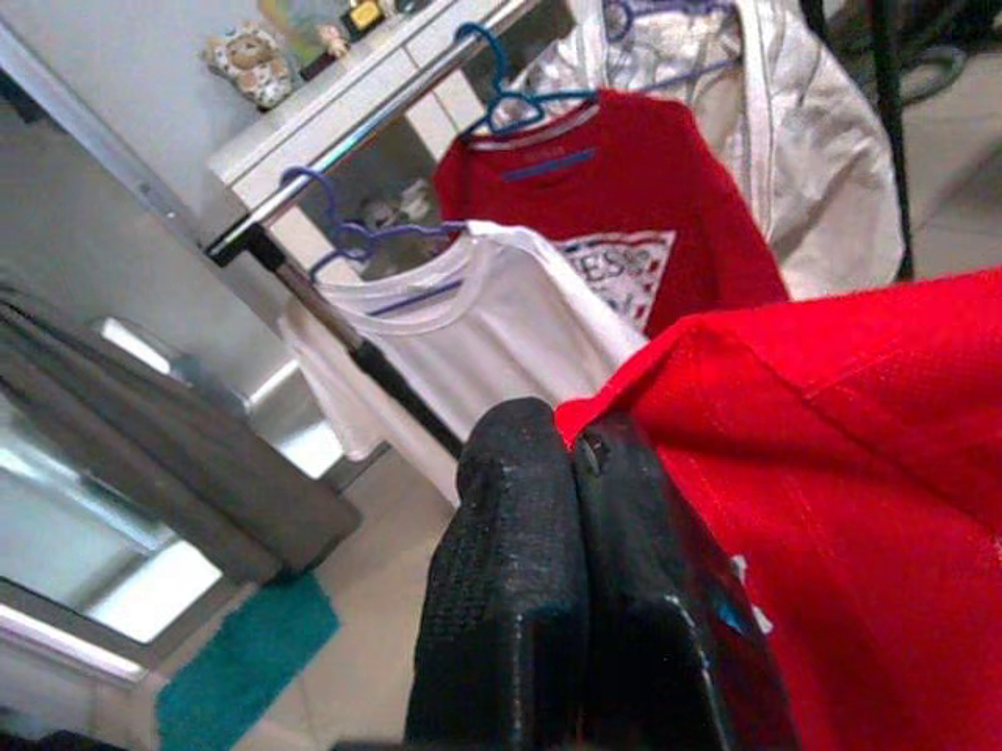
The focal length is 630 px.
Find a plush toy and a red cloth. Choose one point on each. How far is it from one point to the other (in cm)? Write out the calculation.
Plush toy: at (245, 55), depth ~ 113.3 cm
Red cloth: at (825, 429), depth ~ 8.9 cm
Offset across the image ~ 78.5 cm
Depth offset = 113.3 - 8.9 = 104.4 cm
Total distance = sqrt(offset across the image**2 + depth offset**2) = sqrt(78.5**2 + 104.4**2) = 130.6 cm
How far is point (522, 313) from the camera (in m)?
0.63
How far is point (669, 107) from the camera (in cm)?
53.8
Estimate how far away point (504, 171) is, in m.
0.69
